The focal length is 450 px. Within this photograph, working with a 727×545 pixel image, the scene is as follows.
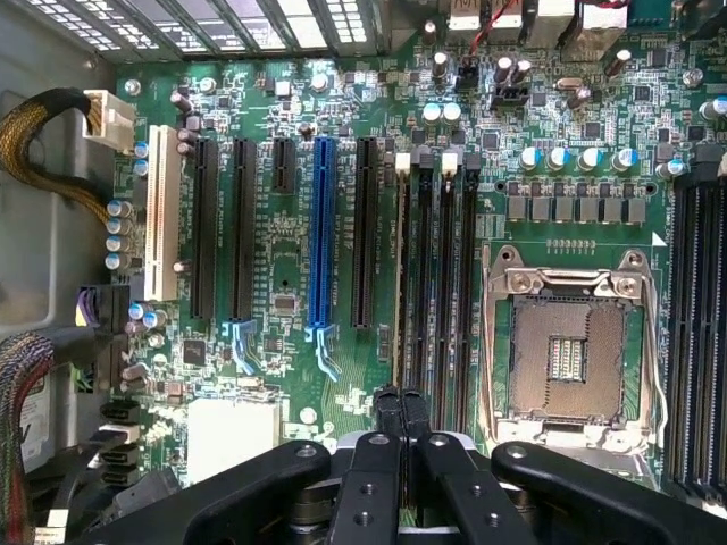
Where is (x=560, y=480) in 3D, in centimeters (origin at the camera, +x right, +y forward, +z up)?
(4.0, 9.0, -4.1)

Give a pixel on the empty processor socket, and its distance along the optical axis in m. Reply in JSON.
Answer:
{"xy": [567, 353], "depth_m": 0.205}

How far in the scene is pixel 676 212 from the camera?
19.9 cm

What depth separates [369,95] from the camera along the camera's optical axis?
21.8cm

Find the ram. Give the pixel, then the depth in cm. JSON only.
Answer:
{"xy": [399, 285], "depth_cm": 21.3}

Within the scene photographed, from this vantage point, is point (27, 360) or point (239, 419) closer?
point (27, 360)

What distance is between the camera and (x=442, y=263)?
211 millimetres

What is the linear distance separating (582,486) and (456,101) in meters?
0.177

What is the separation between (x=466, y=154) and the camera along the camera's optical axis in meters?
0.211

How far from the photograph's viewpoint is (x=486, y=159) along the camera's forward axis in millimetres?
210

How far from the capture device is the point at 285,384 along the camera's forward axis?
0.225 m

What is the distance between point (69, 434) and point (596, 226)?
0.280 meters

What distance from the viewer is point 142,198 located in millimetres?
229

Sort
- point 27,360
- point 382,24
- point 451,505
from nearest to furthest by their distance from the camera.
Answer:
point 451,505
point 27,360
point 382,24

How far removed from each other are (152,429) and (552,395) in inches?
7.98

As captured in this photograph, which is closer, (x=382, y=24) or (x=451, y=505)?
(x=451, y=505)

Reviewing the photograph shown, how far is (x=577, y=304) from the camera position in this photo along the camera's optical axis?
204 mm

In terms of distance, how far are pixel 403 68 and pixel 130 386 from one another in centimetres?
21.1

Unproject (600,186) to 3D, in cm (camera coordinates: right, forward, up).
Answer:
(10.9, 20.3, 4.2)
